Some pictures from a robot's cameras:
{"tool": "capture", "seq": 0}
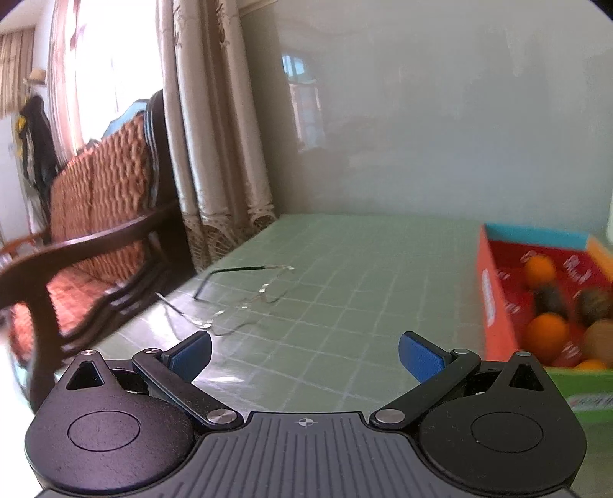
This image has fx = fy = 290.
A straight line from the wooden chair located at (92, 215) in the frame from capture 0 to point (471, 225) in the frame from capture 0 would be 1.194 m long.
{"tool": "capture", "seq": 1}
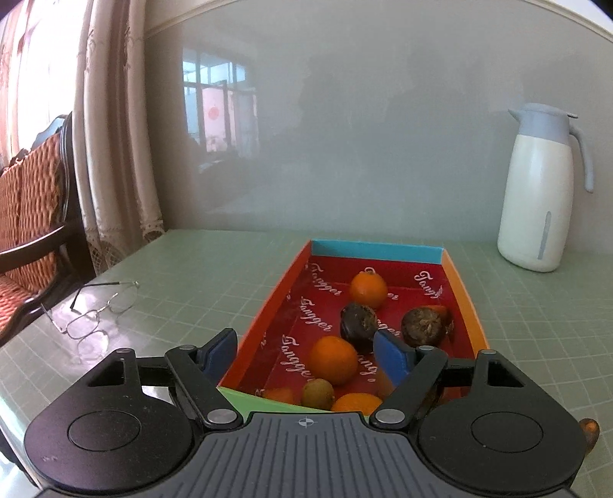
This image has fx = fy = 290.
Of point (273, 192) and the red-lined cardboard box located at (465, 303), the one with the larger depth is point (273, 192).
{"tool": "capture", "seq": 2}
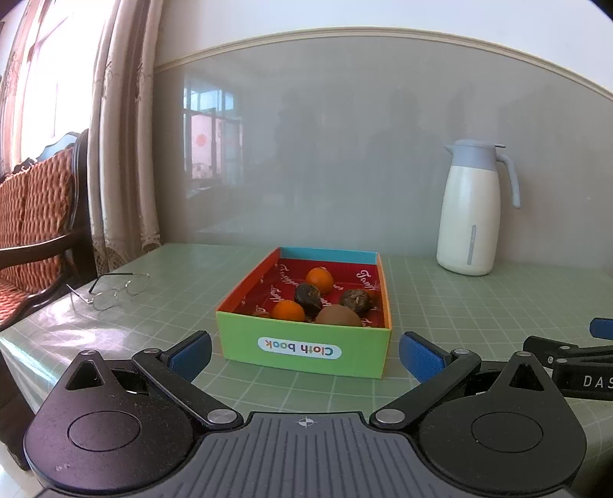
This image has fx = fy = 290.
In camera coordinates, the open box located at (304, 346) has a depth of 0.253 m.
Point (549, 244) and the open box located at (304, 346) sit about 0.701 m from each other.
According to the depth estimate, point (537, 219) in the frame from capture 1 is 0.326 m from the camera.
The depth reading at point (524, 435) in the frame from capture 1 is 0.043 m.
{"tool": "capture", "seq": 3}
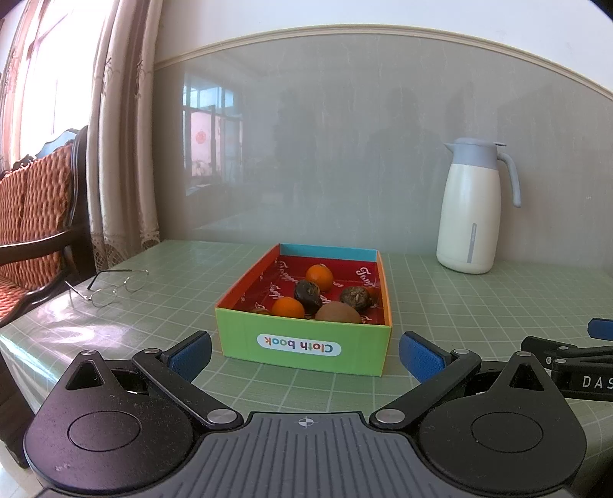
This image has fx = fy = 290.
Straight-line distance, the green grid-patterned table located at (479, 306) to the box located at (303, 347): 0.293 m.
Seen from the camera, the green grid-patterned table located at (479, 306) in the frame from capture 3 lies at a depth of 0.377 m.
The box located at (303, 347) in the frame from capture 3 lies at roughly 0.254 m from the camera.
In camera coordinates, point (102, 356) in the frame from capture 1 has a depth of 0.233 m.
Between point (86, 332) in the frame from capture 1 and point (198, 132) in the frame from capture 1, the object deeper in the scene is point (198, 132) in the frame from capture 1.
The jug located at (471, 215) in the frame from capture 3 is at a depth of 0.469 m.
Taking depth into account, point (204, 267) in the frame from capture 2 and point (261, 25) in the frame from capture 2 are 0.637 m apart.
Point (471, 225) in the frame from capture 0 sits 0.448 m from the camera.
